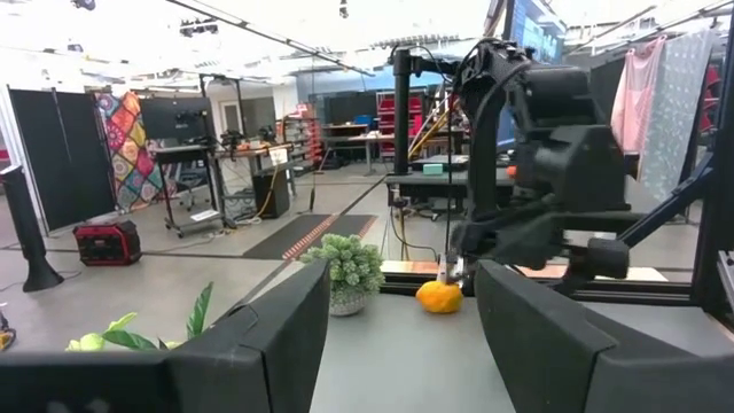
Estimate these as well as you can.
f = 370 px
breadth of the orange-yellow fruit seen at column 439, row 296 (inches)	2.1
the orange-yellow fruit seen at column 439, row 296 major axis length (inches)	3.1
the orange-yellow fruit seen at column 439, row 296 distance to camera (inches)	25.1
